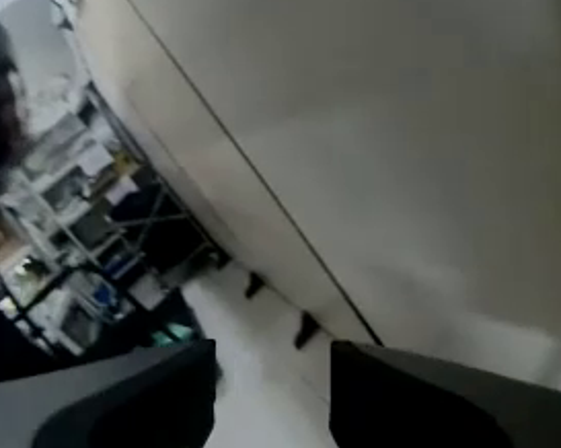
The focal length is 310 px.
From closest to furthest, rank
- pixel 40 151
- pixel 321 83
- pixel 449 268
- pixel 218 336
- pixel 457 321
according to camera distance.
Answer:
pixel 321 83 < pixel 449 268 < pixel 457 321 < pixel 218 336 < pixel 40 151

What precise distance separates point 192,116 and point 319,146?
1.220ft

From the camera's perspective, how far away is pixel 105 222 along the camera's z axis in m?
2.827

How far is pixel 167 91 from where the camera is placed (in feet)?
1.904

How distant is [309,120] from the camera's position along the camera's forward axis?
27.4 cm

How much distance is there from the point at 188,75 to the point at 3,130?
0.291 meters

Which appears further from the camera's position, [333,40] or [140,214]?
[140,214]

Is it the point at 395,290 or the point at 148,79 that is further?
the point at 148,79

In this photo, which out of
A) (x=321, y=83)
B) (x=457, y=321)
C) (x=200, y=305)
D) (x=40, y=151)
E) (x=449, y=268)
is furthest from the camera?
(x=40, y=151)

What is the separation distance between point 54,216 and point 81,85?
128.0 centimetres

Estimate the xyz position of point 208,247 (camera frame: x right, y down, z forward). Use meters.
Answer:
(-0.534, 0.180, 2.275)

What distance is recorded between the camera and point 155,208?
2.066 meters

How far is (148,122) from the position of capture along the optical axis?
1.073 meters

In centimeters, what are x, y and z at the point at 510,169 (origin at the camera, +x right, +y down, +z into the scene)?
(13.1, -2.8, 15.1)

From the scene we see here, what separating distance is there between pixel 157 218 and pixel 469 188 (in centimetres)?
213.7

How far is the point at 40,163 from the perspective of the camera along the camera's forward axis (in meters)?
2.449

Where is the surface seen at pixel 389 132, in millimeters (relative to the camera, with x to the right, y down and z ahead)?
(78, -64, 209)

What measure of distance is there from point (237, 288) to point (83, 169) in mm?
2017

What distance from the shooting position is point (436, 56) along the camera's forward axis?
13.8cm

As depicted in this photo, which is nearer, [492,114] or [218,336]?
[492,114]

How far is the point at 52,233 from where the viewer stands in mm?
2563

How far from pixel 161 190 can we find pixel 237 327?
110.8cm

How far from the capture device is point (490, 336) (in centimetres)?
29.6
